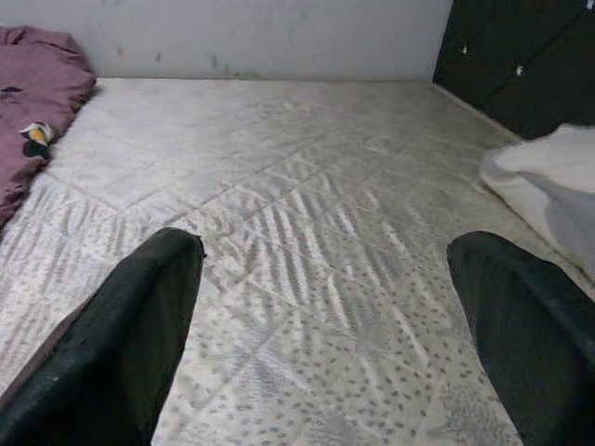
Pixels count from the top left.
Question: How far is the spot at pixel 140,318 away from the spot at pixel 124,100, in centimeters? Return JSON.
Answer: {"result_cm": 120.9}

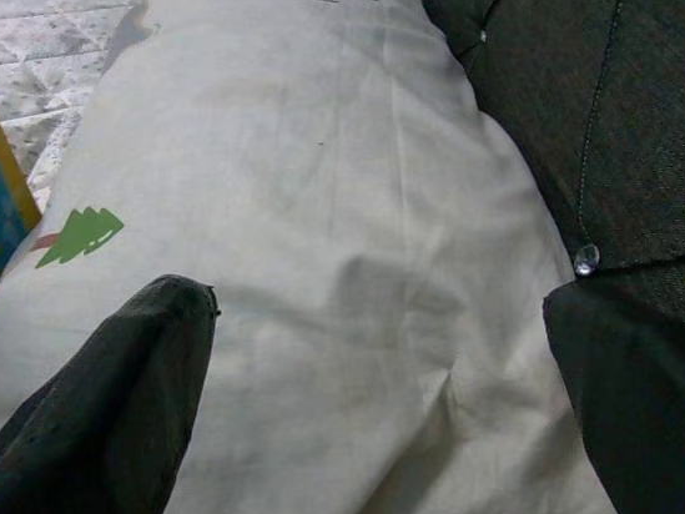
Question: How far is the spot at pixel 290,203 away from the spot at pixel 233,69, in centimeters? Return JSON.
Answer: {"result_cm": 12.8}

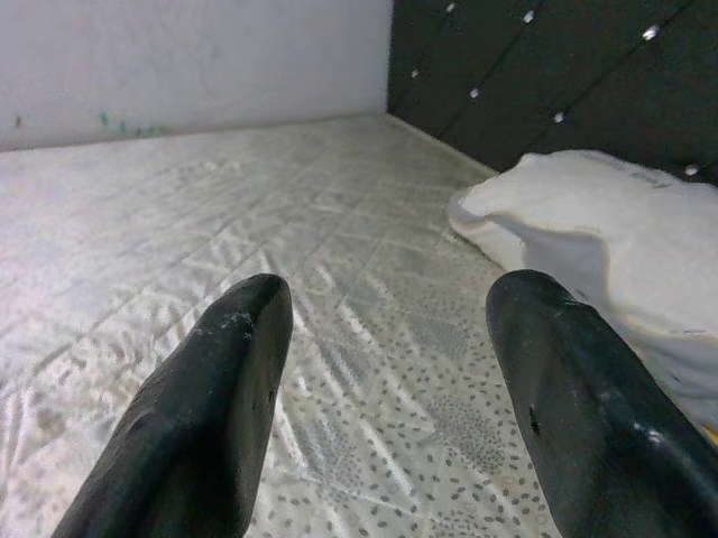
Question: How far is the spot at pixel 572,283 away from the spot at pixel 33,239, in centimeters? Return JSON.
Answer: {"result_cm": 90.0}

